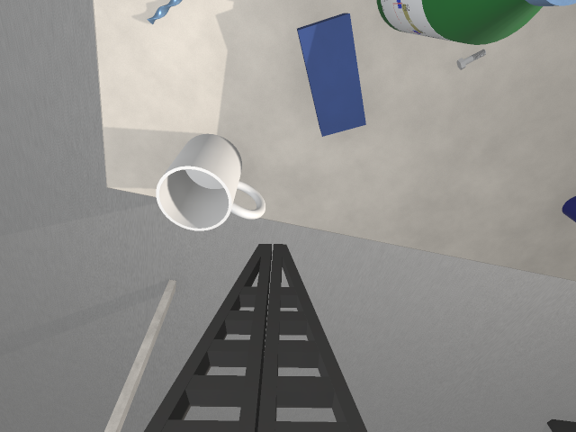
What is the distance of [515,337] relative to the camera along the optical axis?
1895mm

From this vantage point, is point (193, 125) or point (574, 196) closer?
point (193, 125)

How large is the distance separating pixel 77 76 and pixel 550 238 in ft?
4.458

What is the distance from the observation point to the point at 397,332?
1857 mm

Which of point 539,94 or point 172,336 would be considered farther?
point 172,336

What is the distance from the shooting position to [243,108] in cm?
33.2

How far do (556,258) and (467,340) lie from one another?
175.9 cm

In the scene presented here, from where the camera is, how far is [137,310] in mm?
1730

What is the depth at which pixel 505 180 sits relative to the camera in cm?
38.1

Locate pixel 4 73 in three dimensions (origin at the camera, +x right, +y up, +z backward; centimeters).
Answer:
(-96.5, 48.6, -107.0)

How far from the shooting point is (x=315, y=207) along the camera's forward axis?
0.400 m

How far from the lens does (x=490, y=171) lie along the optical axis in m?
0.374

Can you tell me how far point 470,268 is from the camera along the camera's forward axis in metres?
1.582

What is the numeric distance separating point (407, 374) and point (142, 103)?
2337 millimetres

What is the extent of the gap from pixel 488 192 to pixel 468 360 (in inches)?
82.64

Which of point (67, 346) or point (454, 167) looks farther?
point (67, 346)

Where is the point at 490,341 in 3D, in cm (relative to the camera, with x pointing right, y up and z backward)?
(123.6, -76.5, -191.2)

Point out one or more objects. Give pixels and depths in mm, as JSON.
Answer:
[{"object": "bolt", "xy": [471, 58], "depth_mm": 301}, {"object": "block", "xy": [333, 73], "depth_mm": 285}, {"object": "mug", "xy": [200, 190], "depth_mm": 370}]
